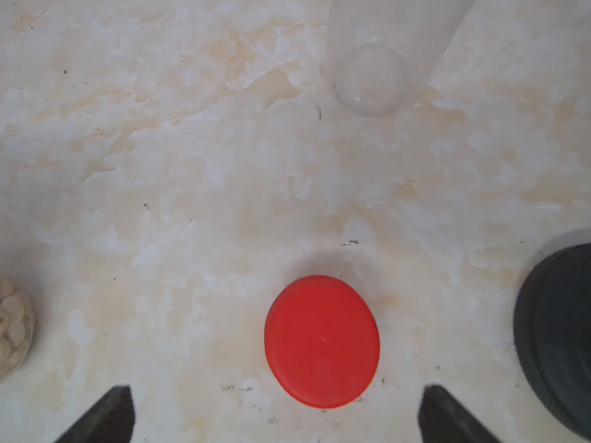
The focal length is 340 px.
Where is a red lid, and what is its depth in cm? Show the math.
Position in the image: (322, 330)
Edges: (270, 366), (373, 318)
Size in pixels = √((373 − 270)² + (366 − 318)²) = 114 px
Real size ≈ 6.5 cm
Depth = focal length × real size ÷ size in pixels = 340 × 6.5 ÷ 114 = 19.4 cm
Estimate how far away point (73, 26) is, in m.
0.291
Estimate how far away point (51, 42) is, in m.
0.289
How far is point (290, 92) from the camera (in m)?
0.262
